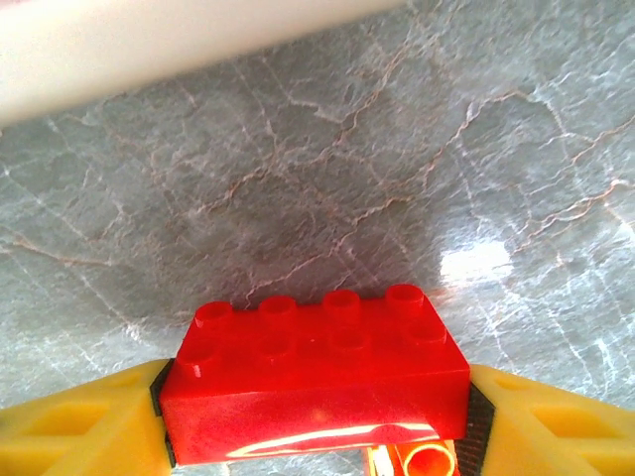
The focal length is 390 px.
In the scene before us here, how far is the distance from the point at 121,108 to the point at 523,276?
110mm

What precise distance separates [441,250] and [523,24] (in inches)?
2.15

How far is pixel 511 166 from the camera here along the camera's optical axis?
9.5 cm

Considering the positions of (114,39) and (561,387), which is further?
(561,387)

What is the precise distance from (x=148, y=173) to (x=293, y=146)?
0.114ft

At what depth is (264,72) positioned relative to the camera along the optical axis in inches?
3.33

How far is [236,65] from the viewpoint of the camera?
8.4 centimetres

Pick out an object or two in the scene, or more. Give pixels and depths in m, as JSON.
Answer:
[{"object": "clamped brick", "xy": [313, 381], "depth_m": 0.078}]

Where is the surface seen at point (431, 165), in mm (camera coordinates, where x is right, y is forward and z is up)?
(29, 94, 18)

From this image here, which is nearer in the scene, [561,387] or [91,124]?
[91,124]

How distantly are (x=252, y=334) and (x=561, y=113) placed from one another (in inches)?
3.52

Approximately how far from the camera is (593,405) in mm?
69

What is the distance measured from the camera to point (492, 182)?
0.097 m

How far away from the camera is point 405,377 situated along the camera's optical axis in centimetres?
7.8

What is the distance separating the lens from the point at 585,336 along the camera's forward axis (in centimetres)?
11.7

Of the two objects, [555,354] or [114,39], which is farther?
[555,354]

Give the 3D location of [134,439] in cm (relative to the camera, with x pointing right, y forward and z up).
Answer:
(-3.0, 6.5, -3.4)

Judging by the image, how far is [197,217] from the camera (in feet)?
0.316
